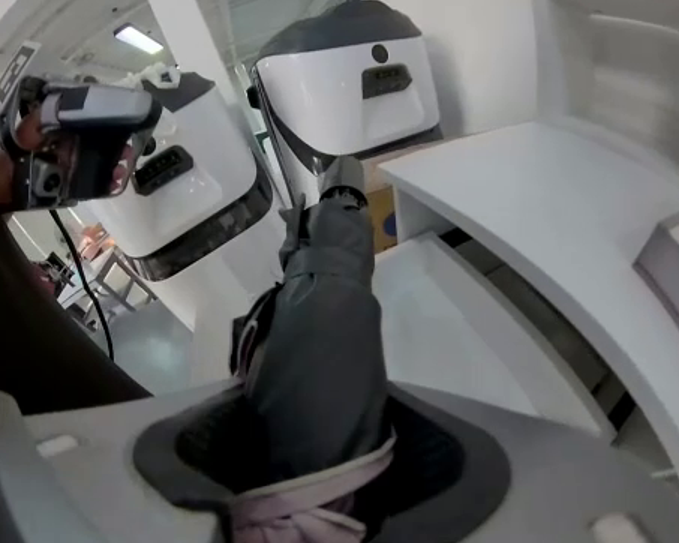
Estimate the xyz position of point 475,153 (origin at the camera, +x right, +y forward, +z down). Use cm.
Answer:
(18.5, 26.1, -15.6)

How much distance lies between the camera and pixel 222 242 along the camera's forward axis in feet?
2.021

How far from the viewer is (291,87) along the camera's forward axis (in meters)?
0.537

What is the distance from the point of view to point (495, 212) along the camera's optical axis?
17.5 cm

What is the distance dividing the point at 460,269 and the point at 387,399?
25.7 centimetres

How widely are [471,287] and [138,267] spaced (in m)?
0.814

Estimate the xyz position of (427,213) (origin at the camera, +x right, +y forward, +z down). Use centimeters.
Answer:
(14.2, 34.7, -9.2)

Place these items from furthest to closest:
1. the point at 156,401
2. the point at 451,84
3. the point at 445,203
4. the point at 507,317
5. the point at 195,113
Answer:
the point at 451,84 > the point at 195,113 > the point at 507,317 > the point at 445,203 > the point at 156,401

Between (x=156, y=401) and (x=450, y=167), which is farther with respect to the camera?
(x=450, y=167)

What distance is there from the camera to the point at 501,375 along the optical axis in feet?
0.831

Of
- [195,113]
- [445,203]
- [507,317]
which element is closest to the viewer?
[445,203]

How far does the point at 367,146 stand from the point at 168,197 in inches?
22.65

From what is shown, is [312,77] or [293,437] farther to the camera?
[312,77]

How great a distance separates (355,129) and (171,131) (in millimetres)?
485

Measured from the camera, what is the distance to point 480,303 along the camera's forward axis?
27.6 cm

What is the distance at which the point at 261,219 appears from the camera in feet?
2.234

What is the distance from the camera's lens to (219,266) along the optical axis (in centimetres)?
64.4

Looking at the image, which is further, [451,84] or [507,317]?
[451,84]

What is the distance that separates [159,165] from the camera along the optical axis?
0.429 m

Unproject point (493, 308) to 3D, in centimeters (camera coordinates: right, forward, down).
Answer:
(19.1, 25.2, 4.5)

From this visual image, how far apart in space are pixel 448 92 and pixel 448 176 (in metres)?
0.813

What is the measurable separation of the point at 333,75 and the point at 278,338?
2.189ft

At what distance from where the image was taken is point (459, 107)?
0.705 metres
